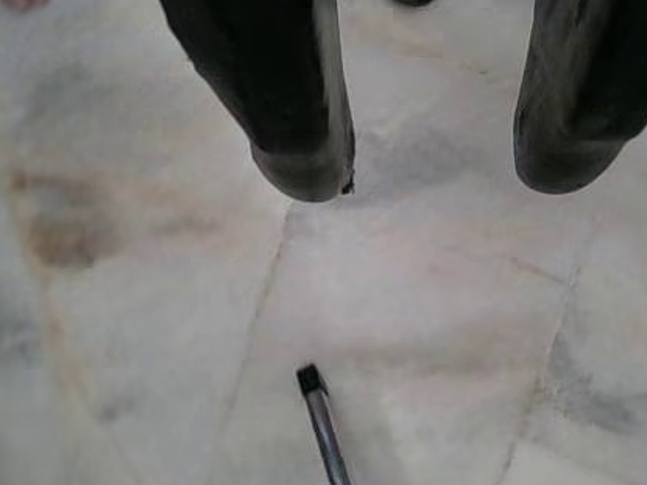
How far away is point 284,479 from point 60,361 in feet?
0.925

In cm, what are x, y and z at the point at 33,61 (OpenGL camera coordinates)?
(-29.9, 18.8, -68.4)

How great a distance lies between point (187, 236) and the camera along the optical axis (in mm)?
689

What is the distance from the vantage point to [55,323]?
0.716 meters

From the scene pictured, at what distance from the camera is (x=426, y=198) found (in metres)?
0.658

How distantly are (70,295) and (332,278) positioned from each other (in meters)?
0.285

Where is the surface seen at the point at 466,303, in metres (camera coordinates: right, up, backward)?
(0.159, -0.067, -0.678)

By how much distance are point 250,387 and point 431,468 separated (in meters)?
0.225

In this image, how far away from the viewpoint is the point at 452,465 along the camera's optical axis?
0.701 meters

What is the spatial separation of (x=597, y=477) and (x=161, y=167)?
0.609 m

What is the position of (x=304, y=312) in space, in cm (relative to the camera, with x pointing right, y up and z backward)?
(-1.9, -7.6, -68.9)

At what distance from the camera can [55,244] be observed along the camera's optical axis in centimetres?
71.9

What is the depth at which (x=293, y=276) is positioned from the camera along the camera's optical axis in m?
0.685

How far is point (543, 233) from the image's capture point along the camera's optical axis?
0.663 meters

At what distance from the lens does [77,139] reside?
0.698 meters

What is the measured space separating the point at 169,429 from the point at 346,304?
0.248m

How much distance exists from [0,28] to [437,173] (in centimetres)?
47.7

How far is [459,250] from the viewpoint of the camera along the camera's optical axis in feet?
2.195
